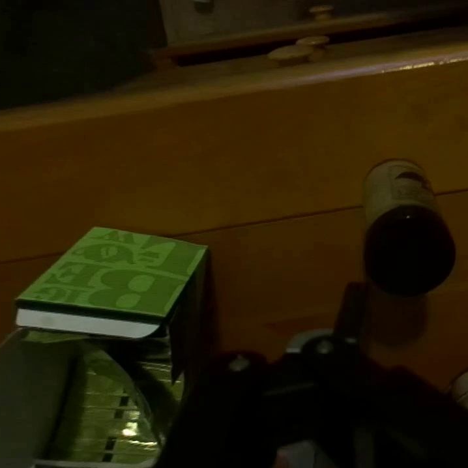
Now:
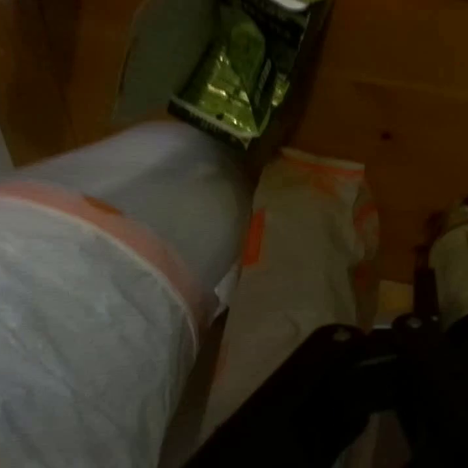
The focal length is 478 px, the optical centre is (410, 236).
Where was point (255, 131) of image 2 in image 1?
[157, 454]
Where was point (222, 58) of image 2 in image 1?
[92, 374]
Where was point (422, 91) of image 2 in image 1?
hidden
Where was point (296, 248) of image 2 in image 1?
out of view
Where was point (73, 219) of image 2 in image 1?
out of view
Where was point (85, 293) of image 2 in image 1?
out of view
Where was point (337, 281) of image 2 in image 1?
out of view
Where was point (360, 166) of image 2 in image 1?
hidden
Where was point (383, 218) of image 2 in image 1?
hidden
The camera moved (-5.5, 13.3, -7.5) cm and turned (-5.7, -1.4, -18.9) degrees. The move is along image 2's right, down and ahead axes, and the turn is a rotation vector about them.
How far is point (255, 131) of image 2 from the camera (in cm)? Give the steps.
In image 1: (157, 454)
Lens distortion: small
Without the rotation = (157, 454) rotated by (5.7, 1.4, 18.9) degrees = (132, 311)
Parallax in y = 311 - 131 = 180 px
Pixels from centre = 311 - 236 = 75 px
Depth = (focal length × move down - pixels from centre × move ahead) / parallax = (478 × 13.3 - 75 × (-7.5)) / 180 = (6357.4 - (-562.5)) / 180 = 6919.9 / 180 = 38.4 cm
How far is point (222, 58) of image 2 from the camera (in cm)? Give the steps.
In image 1: (92, 374)
Lens distortion: small
Without the rotation = (92, 374) rotated by (5.7, 1.4, 18.9) degrees = (93, 218)
Parallax in y = 218 - 58 = 160 px
Pixels from centre = 218 - 236 = -18 px
Depth = (focal length × move down - pixels from centre × move ahead) / parallax = (478 × 13.3 - (-18) × (-7.5)) / 160 = (6357.4 - 135) / 160 = 6222.4 / 160 = 38.9 cm
